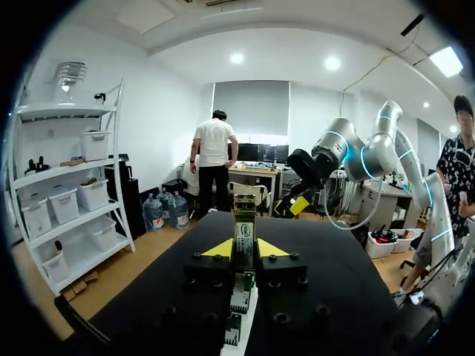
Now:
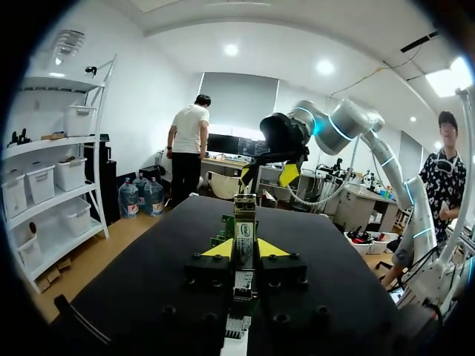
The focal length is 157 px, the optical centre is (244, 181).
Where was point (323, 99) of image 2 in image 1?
[337, 96]
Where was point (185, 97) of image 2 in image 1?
[199, 110]
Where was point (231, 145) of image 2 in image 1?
[251, 153]
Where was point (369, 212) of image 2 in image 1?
[393, 209]
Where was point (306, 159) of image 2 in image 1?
moved
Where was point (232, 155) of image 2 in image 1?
[253, 162]
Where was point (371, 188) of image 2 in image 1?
[393, 183]
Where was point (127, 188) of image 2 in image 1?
[151, 203]
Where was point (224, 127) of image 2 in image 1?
[241, 136]
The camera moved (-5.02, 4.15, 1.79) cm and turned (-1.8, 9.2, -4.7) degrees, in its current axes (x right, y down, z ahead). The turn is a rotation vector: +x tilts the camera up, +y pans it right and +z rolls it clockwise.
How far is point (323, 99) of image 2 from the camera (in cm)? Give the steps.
In image 1: (337, 96)
Lens distortion: too large to triangulate
Depth ≈ 268.4 cm
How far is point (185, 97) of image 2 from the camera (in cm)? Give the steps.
In image 1: (199, 110)
Lens distortion: too large to triangulate
Depth ≈ 294.6 cm
